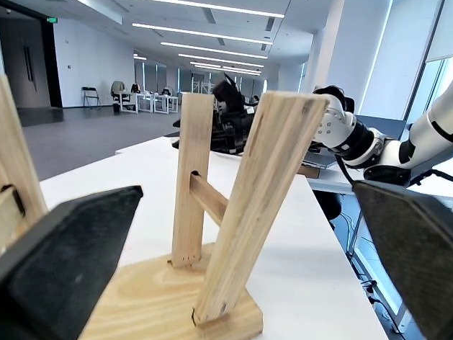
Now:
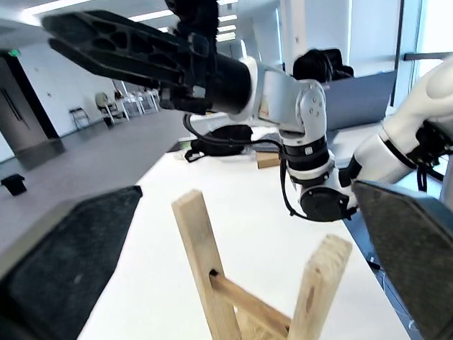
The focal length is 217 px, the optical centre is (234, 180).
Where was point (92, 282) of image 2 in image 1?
on the gripper
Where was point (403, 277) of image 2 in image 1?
on the gripper
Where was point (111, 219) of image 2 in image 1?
on the gripper
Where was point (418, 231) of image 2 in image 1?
on the gripper
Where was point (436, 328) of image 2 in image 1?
on the gripper
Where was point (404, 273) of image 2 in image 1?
on the gripper
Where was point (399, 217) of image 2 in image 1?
on the gripper
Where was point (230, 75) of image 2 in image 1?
out of view
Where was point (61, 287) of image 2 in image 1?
on the gripper
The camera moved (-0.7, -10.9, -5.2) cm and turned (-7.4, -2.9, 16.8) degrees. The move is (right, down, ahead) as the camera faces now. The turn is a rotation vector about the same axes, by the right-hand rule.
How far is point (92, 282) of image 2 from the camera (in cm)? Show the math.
In image 1: it moves with the camera, so can't triangulate
Estimated depth ≈ 6.4 cm
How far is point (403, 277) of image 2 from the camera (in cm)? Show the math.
In image 1: it moves with the camera, so can't triangulate
Estimated depth ≈ 6.7 cm
